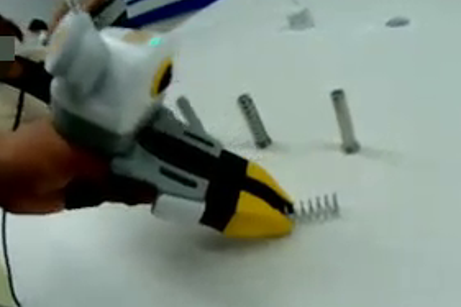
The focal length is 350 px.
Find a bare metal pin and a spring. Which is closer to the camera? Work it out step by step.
Bare metal pin: pixel (250, 114), depth ≈ 31.8 cm
Spring: pixel (315, 209), depth ≈ 26.0 cm
Compare the depths: 26.0 < 31.8
Closer: spring
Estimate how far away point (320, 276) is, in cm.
21.6
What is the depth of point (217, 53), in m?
0.616
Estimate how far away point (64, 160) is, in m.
0.192
